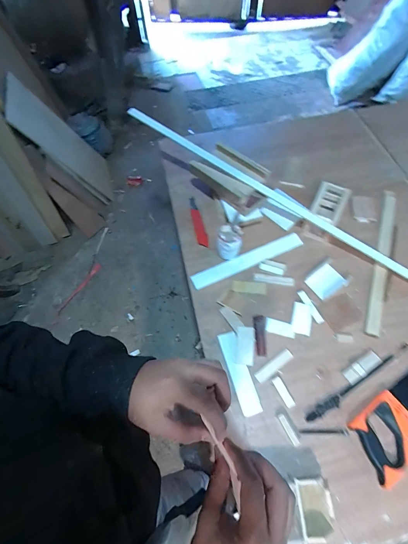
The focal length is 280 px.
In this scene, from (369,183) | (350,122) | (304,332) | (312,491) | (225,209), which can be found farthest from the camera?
(350,122)

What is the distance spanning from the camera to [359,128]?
110.4 centimetres

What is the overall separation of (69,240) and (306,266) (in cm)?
152.7

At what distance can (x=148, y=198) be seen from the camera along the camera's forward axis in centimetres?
192.7

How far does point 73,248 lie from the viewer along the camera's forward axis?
1.753 m

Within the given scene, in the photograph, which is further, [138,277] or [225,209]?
[138,277]

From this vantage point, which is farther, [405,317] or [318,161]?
[318,161]

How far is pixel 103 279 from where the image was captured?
1.603m

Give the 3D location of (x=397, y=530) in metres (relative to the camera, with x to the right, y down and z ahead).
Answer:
(0.358, 0.477, 0.521)

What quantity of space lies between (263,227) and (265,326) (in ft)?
1.008

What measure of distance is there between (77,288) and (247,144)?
3.782 ft

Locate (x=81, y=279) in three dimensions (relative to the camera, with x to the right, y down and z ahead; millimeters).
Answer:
(-697, 43, 1604)

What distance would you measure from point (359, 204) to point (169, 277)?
3.450 ft

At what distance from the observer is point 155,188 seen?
194.8cm

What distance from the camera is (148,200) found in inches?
75.59

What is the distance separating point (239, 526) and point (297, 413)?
428 mm

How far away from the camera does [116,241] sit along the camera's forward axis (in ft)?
5.739

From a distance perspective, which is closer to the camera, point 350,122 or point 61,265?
point 350,122

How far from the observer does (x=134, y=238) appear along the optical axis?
5.785 feet

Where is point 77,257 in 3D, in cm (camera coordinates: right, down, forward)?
(-76.5, -9.0, 170.7)

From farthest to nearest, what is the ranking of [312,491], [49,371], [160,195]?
[160,195], [312,491], [49,371]

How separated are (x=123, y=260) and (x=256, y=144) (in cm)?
100.3

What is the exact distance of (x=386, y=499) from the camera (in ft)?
1.771
